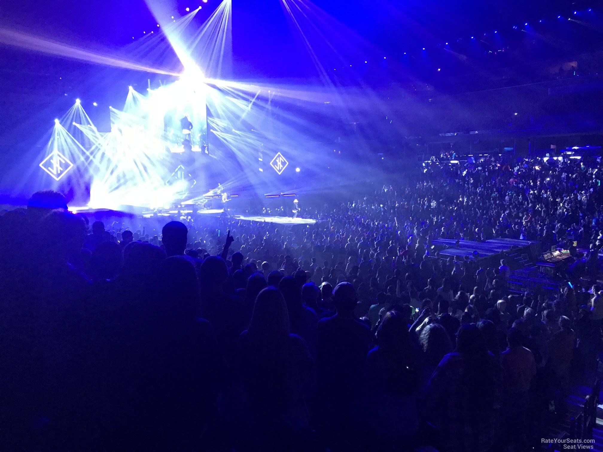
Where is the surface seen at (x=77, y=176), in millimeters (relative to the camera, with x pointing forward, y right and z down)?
(21328, -12586, -2770)

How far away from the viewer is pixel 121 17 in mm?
12102

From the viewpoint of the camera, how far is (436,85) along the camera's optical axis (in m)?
33.9

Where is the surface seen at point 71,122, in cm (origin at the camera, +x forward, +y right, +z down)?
(2106, -1276, -576)

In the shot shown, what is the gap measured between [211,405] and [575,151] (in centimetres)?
3011

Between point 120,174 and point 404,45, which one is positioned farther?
point 404,45

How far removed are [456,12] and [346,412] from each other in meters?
29.1

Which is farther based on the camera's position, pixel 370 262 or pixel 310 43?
pixel 310 43

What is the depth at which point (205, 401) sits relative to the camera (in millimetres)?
2281

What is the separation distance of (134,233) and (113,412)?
12957 millimetres

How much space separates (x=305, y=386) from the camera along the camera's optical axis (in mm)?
2502

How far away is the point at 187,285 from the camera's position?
2.26 meters

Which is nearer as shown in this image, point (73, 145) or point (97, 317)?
point (97, 317)

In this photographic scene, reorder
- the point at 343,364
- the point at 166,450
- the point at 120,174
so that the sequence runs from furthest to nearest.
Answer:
the point at 120,174
the point at 343,364
the point at 166,450

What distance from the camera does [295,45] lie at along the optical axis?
22.8 m

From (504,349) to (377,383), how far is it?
8.40ft

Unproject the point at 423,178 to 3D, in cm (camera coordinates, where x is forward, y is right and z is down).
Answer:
(2900, 938, -365)

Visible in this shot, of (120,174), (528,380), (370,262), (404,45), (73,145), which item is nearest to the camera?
(528,380)

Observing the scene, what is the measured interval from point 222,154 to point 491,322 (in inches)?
1287

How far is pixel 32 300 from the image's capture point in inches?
92.8

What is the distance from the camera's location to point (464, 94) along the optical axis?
3300 cm

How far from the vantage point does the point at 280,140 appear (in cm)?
3644

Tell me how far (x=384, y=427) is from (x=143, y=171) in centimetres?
2721
